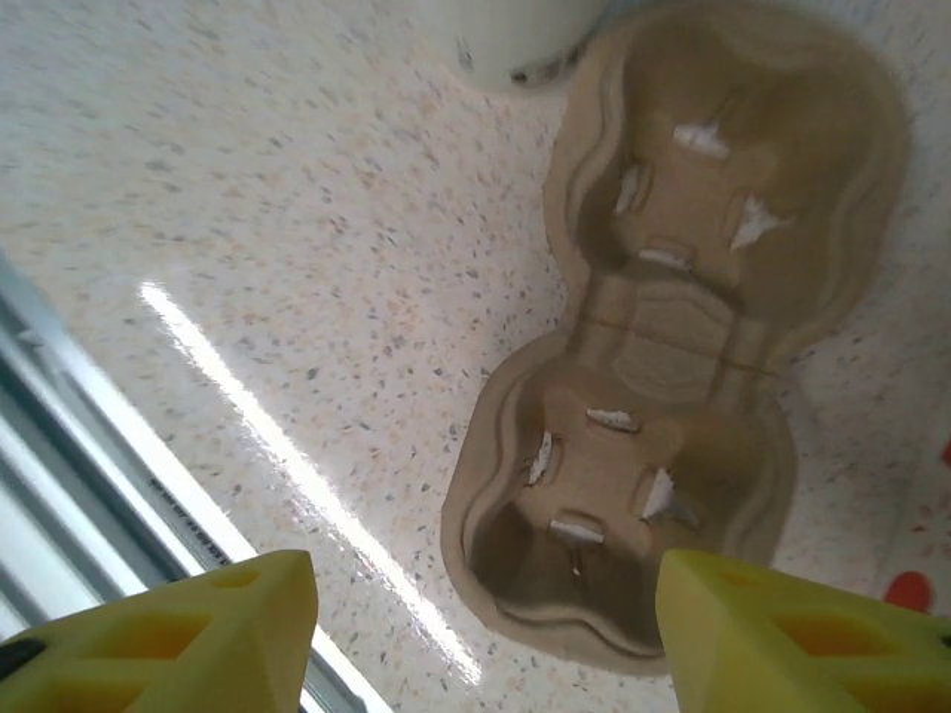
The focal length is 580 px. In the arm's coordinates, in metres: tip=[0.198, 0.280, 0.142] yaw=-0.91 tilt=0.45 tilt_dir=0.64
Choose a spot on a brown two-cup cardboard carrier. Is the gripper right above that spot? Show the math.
Brown two-cup cardboard carrier: at (676, 342)
Spot straight below the gripper: (482, 472)
Gap right in the picture ≈ 0.061 m
Gap up in the picture ≈ 0.040 m
Picture right, in the arm's axes = (cos(yaw), sin(yaw)) = (cos(-0.91), sin(-0.91)) = (0.614, -0.790)
Picture up, in the arm's axes = (-sin(yaw), cos(yaw)) = (0.790, 0.614)
Move = gap right * picture right + gap up * picture up = 0.061 * (0.614, -0.790) + 0.040 * (0.790, 0.614) = (0.069, -0.024) m
New position = tip + move = (0.198, 0.280) + (0.069, -0.024) = (0.267, 0.256) m
Length of the move = sqrt(0.069^2 + (-0.024)^2) = 0.073 m
Lined up (within 0.02 m)? 0.073 >= 0.02, so no
